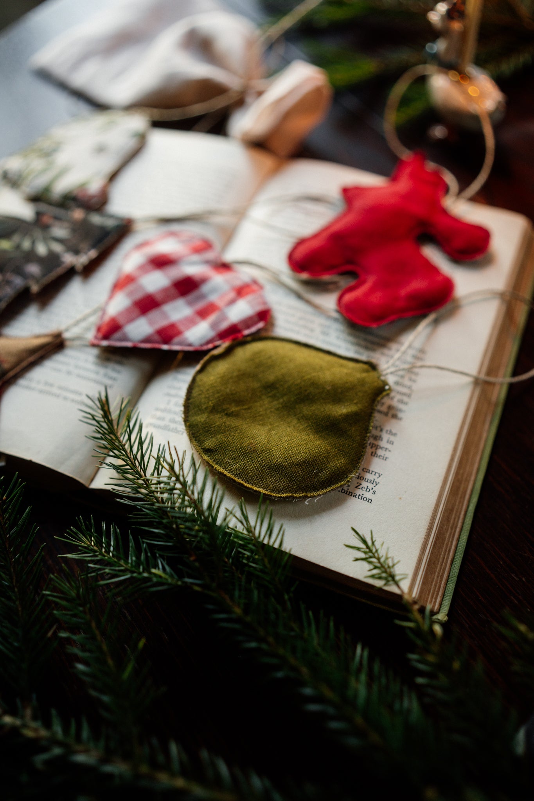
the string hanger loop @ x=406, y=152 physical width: 2.1 inches
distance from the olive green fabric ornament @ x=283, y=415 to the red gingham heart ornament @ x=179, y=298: 3.0 inches
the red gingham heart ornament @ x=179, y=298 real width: 2.7 inches
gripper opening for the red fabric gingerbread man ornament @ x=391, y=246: 2.7 inches
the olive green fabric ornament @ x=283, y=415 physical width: 2.9 inches
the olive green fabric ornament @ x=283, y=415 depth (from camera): 10.9 inches
